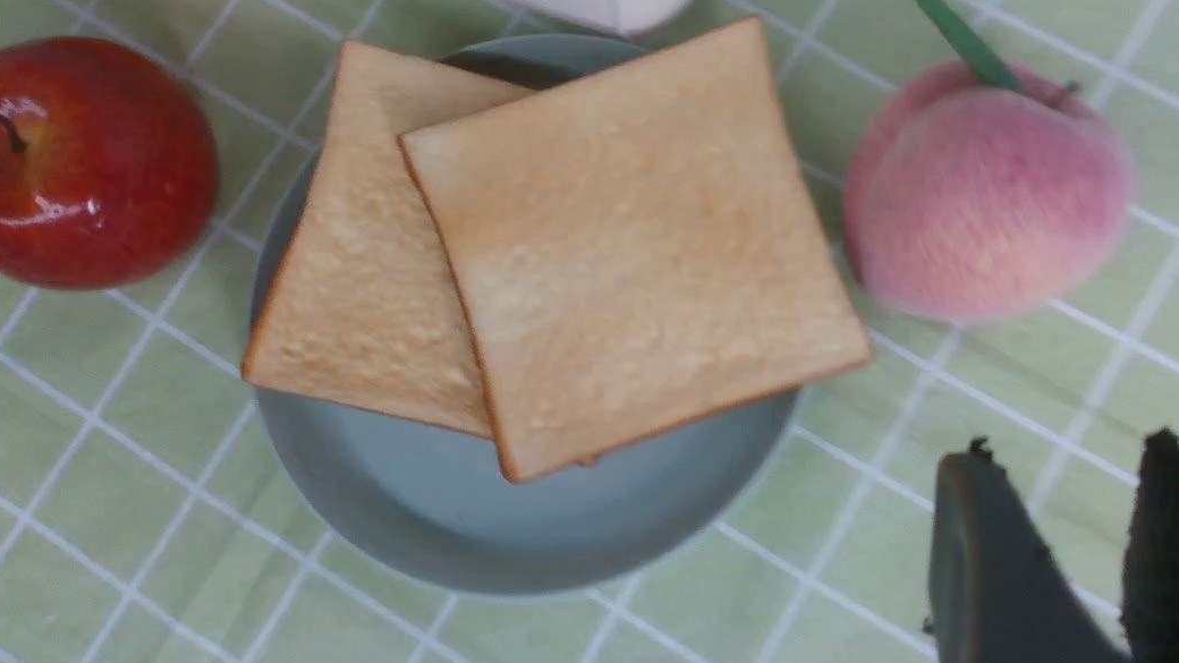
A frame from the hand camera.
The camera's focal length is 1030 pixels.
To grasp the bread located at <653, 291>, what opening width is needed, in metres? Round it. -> 0.11 metres.
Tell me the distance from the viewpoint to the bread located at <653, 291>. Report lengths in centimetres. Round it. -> 31 centimetres.
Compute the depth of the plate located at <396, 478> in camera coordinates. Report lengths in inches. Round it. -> 14 inches.
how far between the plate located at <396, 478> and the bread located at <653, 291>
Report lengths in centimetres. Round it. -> 12 centimetres.
